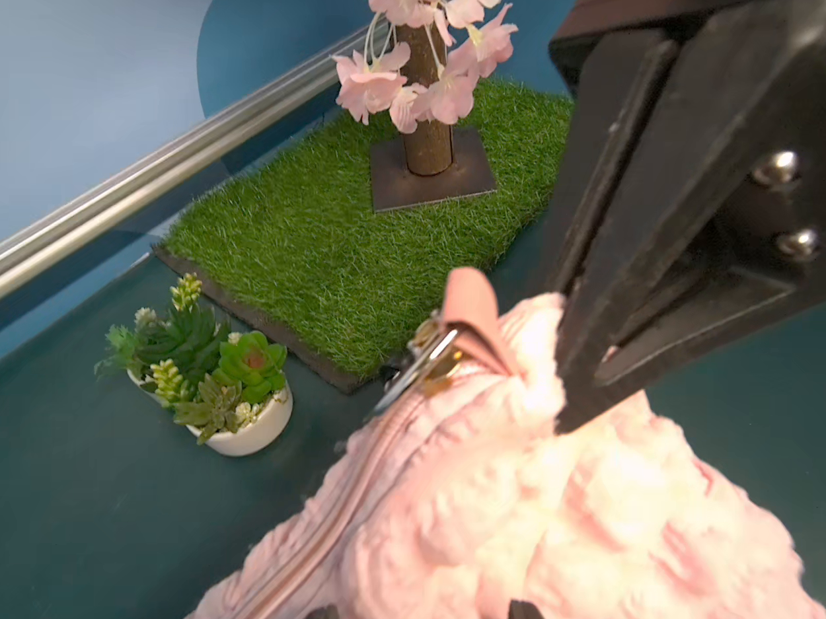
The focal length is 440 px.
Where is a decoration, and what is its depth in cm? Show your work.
Pixel: (416, 80)
Opposite edges: (337, 71), (506, 60)
Size in the image = √((506 − 337)² + (71 − 60)²) = 169 px
Actual size ≈ 9.7 cm
Depth = focal length × actual size ÷ size in the image = 440 × 9.7 ÷ 169 = 25.3 cm
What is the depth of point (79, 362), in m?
0.421
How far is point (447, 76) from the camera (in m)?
0.251
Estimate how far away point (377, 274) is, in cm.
43.2
